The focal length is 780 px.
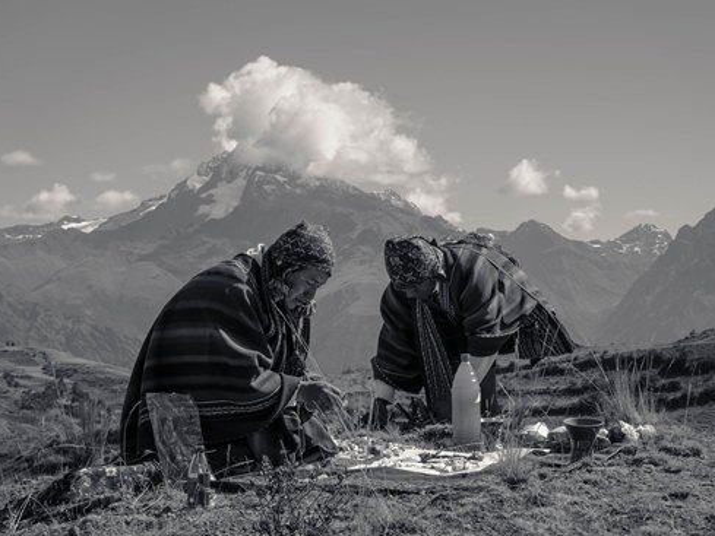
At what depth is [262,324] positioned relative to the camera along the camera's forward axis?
5.19 m

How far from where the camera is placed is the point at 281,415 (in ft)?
16.4

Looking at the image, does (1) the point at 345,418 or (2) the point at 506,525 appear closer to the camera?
(2) the point at 506,525

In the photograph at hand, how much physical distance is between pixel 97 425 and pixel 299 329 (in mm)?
2524

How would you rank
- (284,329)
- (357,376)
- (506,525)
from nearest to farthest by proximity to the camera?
(506,525) → (284,329) → (357,376)

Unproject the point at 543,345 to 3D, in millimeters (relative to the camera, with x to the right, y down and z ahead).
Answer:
(1817, 759, 7575)

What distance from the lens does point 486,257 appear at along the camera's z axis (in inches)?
282

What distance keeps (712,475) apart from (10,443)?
38.1ft

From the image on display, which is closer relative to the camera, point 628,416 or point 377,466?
point 377,466

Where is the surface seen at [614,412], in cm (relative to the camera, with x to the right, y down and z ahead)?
(211, 119, 634)

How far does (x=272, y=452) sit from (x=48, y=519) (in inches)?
55.3

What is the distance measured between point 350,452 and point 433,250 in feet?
6.79

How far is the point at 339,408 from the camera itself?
5.21 metres

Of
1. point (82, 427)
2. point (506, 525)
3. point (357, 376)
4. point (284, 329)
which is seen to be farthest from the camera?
point (357, 376)

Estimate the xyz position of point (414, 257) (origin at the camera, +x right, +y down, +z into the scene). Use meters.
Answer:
(0.46, -0.08, 6.27)

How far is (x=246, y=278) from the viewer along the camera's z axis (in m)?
5.13

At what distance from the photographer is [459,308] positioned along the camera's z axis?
6.70 m

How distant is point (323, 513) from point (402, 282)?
10.0 feet

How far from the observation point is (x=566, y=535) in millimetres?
3397

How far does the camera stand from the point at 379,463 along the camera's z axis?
477cm

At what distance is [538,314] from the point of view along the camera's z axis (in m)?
7.56

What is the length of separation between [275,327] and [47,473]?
293cm
